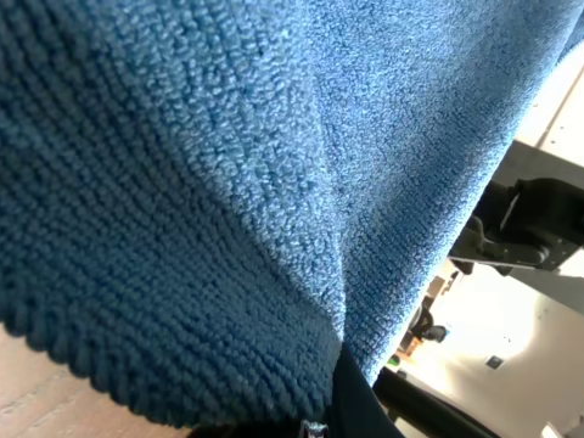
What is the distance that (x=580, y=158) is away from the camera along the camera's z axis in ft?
10.713

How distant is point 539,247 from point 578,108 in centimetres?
354.6

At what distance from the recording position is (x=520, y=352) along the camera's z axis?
334.3cm

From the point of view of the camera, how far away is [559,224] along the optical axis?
38.1 centimetres

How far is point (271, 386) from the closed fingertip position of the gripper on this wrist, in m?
0.027

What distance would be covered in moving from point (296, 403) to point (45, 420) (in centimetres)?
8.9

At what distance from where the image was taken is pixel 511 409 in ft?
11.271

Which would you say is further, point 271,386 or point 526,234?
point 526,234

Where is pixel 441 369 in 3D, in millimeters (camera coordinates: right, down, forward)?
(1460, 1471, 3782)

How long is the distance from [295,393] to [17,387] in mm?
78

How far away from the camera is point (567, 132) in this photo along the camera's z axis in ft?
10.594

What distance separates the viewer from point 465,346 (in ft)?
11.870

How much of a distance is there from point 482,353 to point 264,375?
4.062 metres

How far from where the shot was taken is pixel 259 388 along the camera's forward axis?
6.8 centimetres

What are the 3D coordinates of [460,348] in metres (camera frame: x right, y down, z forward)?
(1.593, 1.225, 3.643)

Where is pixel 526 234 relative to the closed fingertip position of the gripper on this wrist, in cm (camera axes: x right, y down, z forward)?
(23.9, -1.8, 30.1)

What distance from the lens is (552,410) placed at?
323.1 centimetres

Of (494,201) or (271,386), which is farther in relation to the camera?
(494,201)

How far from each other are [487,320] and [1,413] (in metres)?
3.944

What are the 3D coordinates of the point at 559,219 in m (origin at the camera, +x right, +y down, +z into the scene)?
(0.269, 0.001, 0.382)

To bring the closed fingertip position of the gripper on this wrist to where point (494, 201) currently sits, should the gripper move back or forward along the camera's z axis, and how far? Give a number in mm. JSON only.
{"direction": "forward", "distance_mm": 325}

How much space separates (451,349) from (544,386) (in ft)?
2.610

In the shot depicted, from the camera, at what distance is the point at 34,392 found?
0.108m
